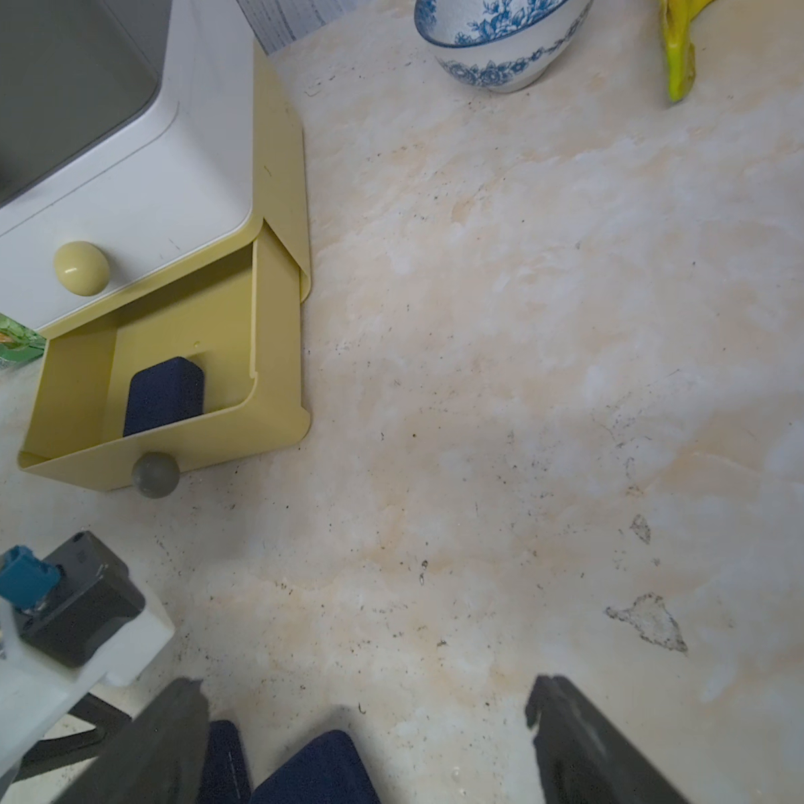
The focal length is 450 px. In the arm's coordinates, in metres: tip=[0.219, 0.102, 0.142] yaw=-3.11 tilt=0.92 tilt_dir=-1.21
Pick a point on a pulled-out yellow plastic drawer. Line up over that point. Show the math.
Pulled-out yellow plastic drawer: pixel (234, 435)
Where the gripper would land: (486, 653)
Offset right in the picture: about -0.135 m
Offset up in the picture: about 0.109 m
Picture right, in the arm's axes = (cos(yaw), sin(yaw)) = (cos(-3.11), sin(-3.11)) = (-1.000, -0.032)
Picture up, in the arm's axes = (-sin(yaw), cos(yaw)) = (0.032, -1.000)
Move = offset right * picture right + offset up * picture up = -0.135 * (-1.000, -0.032) + 0.109 * (0.032, -1.000) = (0.138, -0.105) m
Goal = tip + move = (0.219, 0.102) + (0.138, -0.105) = (0.357, -0.003) m
Distance to move = sqrt(0.138^2 + (-0.105)^2) = 0.173 m
Lined up before the move (within 0.02 m)? 0.173 >= 0.02, so no
